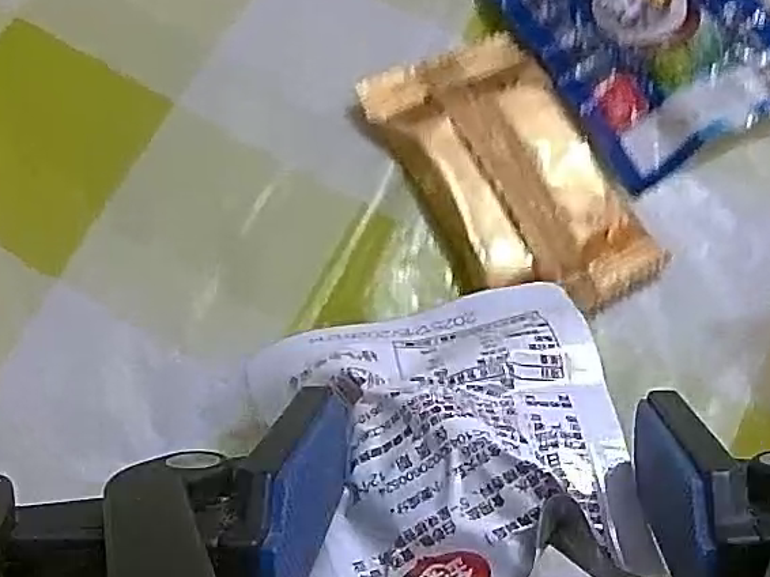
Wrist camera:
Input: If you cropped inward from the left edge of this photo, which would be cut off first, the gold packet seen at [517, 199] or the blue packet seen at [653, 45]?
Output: The gold packet.
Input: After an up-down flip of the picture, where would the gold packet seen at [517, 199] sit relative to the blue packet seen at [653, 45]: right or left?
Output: Left.
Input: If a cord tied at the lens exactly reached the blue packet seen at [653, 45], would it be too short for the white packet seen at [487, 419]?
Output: No.
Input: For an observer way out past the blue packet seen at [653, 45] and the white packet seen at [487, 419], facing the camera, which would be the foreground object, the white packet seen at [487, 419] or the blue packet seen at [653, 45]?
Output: The blue packet.
